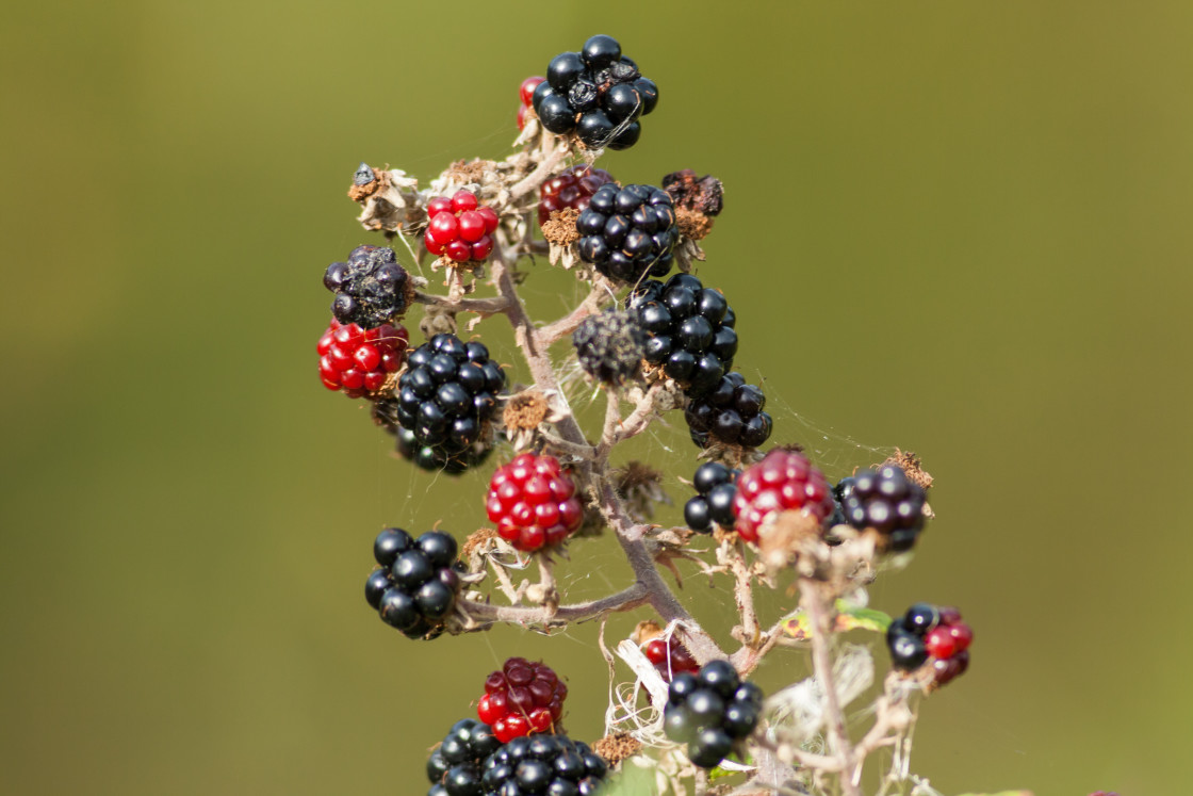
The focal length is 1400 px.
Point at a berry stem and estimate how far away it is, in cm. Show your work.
Location: (557, 614)
Edges: (471, 616), (648, 599)
Size in the image = √((648 - 471)² + (616 - 599)²) = 178 px
Physical size ≈ 2.7 cm
Depth = focal length · physical size / size in the image = 1400 · 2.7 / 178 = 21.2 cm
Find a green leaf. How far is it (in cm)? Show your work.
Location: (843, 620)
Edges: (779, 626), (888, 617)
Size in the image = √((888 - 779)² + (626 - 617)²) = 109 px
Physical size ≈ 1.6 cm
Depth = focal length · physical size / size in the image = 1400 · 1.6 / 109 = 20.6 cm
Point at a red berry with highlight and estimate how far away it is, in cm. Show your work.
Location: (779, 490)
Edges: (734, 507), (823, 475)
Size in the image = √((823 - 734)² + (507 - 475)²) = 95 px
Physical size ≈ 1.3 cm
Depth = focal length · physical size / size in the image = 1400 · 1.3 / 95 = 19.2 cm
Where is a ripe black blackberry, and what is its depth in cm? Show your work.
Location: (447, 401)
Edges: (436, 468), (458, 338)
Size in the image = √((458 - 436)² + (468 - 338)²) = 132 px
Physical size ≈ 2.0 cm
Depth = focal length · physical size / size in the image = 1400 · 2.0 / 132 = 21.2 cm
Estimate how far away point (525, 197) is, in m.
0.239
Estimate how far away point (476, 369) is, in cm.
21.6
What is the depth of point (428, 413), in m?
0.215
